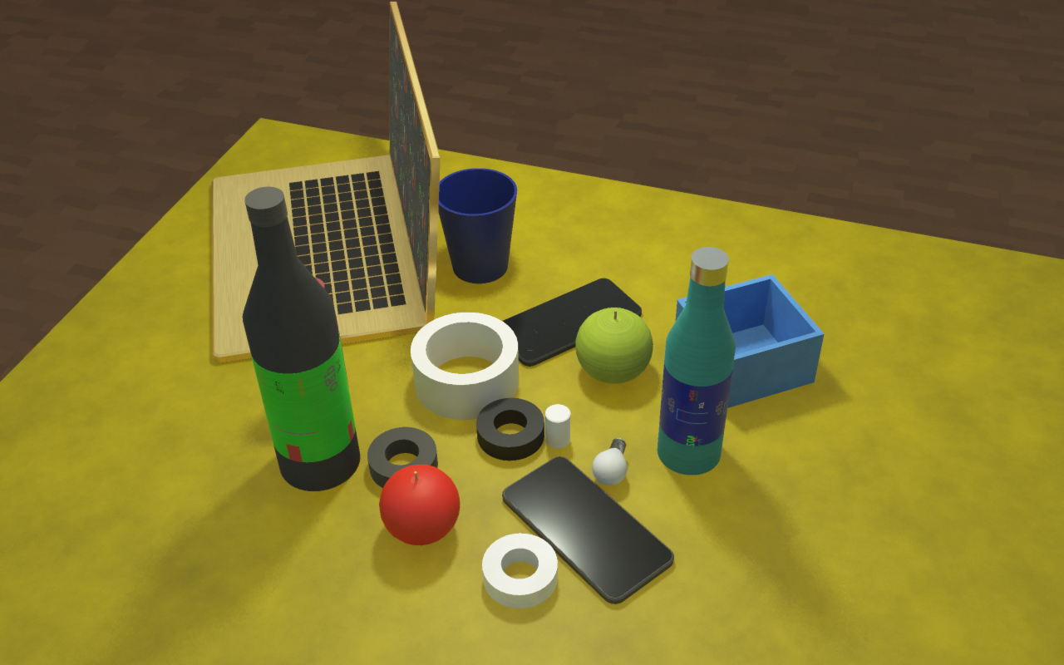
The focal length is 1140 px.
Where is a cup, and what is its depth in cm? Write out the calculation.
Location: (478, 233)
Opposite edges: (474, 283), (478, 168)
Apparent size = √((478 − 474)² + (283 − 168)²) = 115 px
True size ≈ 12.7 cm
Depth = focal length × true size / apparent size = 1140 × 12.7 / 115 = 125.9 cm
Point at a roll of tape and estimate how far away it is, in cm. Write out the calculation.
Location: (396, 446)
Opposite edges: (368, 464), (433, 441)
Apparent size = √((433 − 368)² + (464 − 441)²) = 69 px
True size ≈ 6.4 cm
Depth = focal length × true size / apparent size = 1140 × 6.4 / 69 = 105.7 cm
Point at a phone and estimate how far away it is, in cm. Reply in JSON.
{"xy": [588, 529], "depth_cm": 99.6}
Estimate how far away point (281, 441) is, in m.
1.01
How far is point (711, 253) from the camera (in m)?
0.93
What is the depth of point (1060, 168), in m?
2.80
